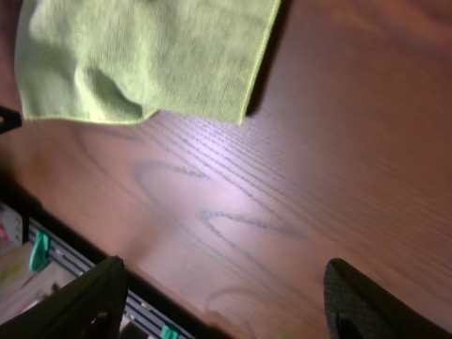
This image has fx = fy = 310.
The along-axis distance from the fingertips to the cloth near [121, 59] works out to 23.2 centimeters.
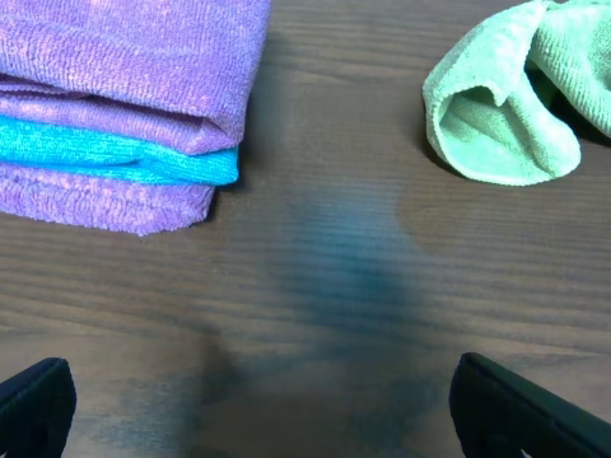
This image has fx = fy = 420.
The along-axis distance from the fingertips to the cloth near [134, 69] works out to 10.2 centimeters.
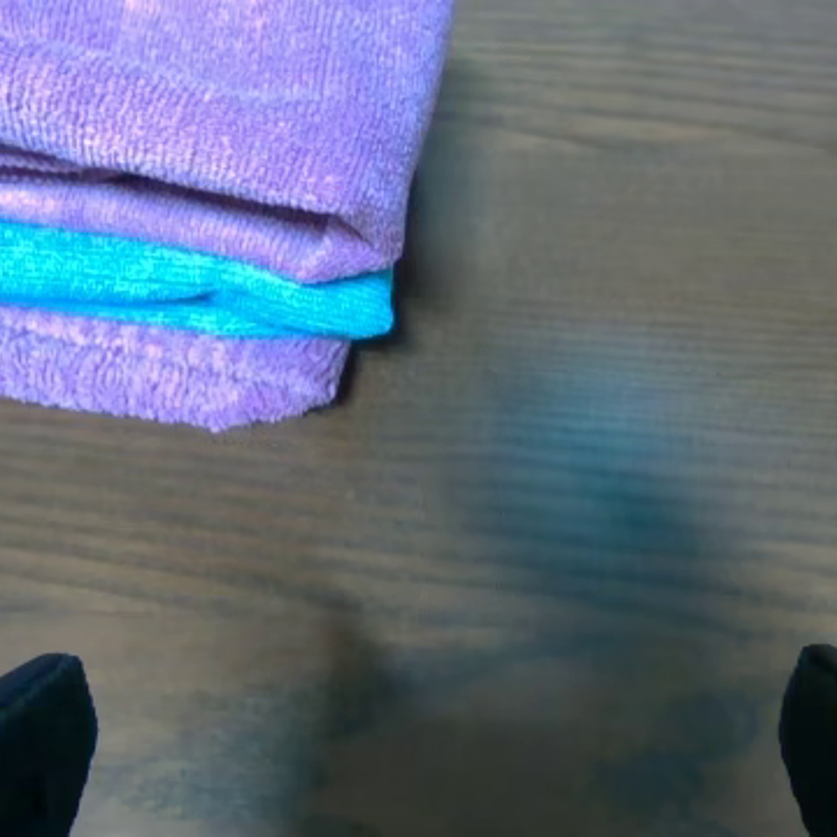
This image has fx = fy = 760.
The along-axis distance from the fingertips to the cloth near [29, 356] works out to 13.1 centimeters.
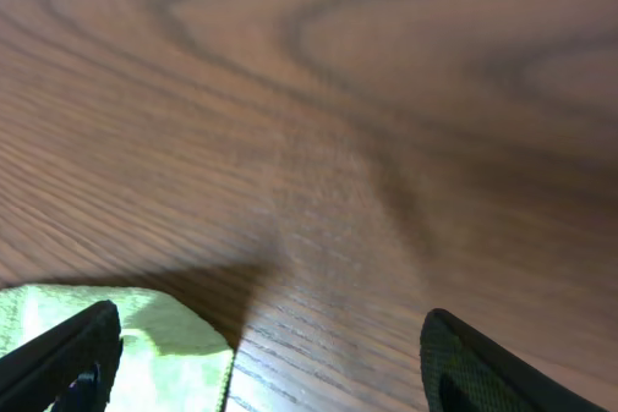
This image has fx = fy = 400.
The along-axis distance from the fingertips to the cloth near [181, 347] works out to 5.4 centimeters.
